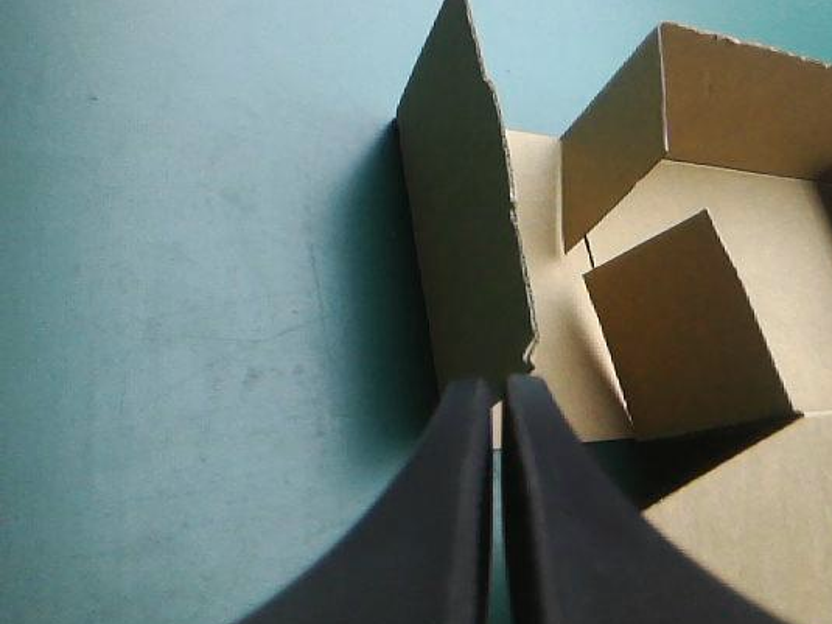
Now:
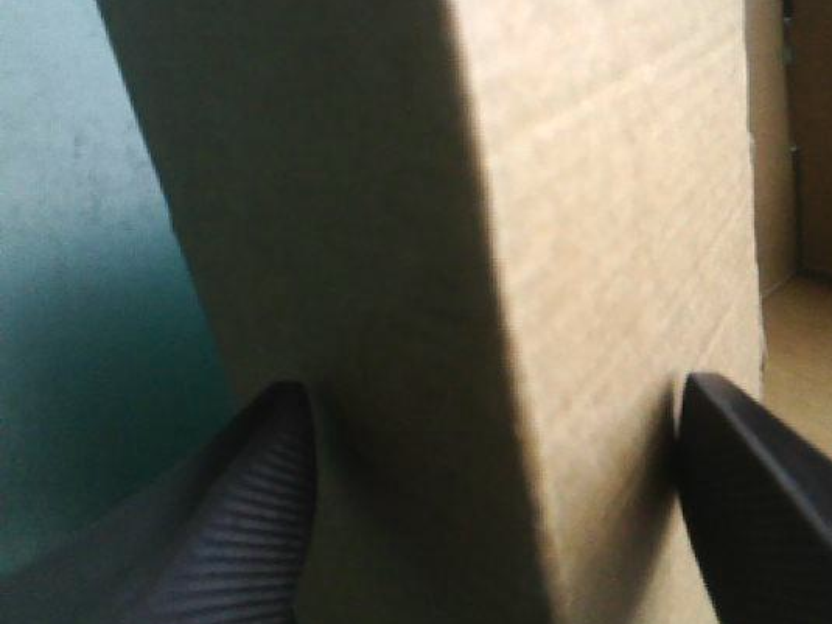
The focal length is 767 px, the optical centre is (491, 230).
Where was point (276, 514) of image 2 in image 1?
on the gripper
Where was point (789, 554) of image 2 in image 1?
on the gripper
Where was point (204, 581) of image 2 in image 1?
on the gripper
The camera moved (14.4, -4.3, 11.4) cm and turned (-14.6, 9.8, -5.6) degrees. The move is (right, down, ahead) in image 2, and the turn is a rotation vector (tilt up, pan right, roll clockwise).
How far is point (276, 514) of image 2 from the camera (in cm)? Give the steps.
Match in image 1: it moves with the camera, so can't triangulate
Depth by eye ≈ 10.0 cm
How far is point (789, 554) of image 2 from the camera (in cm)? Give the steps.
Match in image 1: it moves with the camera, so can't triangulate
Depth by eye ≈ 8.2 cm
